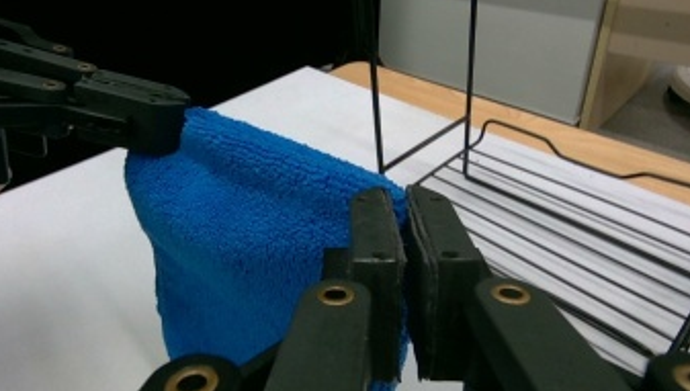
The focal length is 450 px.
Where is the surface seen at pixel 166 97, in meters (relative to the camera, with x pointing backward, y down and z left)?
(-0.188, -0.041, 0.075)

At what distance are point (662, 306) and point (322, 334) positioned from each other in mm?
306

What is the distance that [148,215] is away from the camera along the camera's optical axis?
0.181 meters

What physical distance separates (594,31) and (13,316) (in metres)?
1.479

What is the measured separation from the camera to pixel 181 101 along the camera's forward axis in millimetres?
187

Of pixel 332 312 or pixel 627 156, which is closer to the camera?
pixel 332 312

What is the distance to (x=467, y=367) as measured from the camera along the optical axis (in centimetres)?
7.9

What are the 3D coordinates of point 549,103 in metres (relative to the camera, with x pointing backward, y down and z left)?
(-1.488, -0.313, -0.695)

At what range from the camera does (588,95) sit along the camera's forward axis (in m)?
1.397

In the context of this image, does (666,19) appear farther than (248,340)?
Yes

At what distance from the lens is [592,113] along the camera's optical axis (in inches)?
57.27

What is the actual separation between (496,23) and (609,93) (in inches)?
17.77

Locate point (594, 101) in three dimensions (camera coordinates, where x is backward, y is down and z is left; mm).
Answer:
(-1420, -306, -813)

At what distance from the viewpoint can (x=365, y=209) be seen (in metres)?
0.098

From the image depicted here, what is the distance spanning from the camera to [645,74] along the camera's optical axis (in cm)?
171.7

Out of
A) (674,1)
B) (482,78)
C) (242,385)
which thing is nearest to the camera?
(242,385)

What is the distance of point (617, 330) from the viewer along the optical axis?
0.885ft

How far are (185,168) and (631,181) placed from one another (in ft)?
1.317

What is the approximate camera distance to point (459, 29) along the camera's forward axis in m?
1.607

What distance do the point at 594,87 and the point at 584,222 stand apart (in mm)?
1240

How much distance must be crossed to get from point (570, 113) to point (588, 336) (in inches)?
54.19

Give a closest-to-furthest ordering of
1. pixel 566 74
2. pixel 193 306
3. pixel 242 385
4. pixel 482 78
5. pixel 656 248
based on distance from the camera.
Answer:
1. pixel 242 385
2. pixel 193 306
3. pixel 656 248
4. pixel 566 74
5. pixel 482 78
